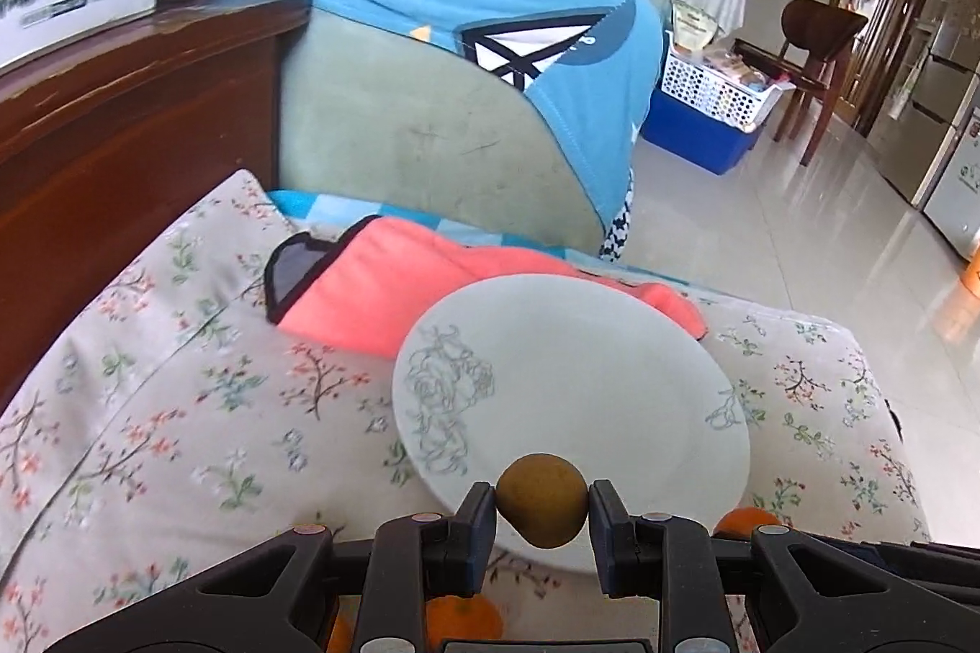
Is the brown fruit at pixel (539, 496) too broad to fit between fingers with a 5cm opening? (yes/no)

No

In which direction, left or right, would the wooden headboard at pixel (155, 112) need to slide to be horizontally centred in this wrist-camera image?

Right

Direction check: does moving the brown fruit at pixel (539, 496) to the wooden headboard at pixel (155, 112) mean going left or right in the image?

Left

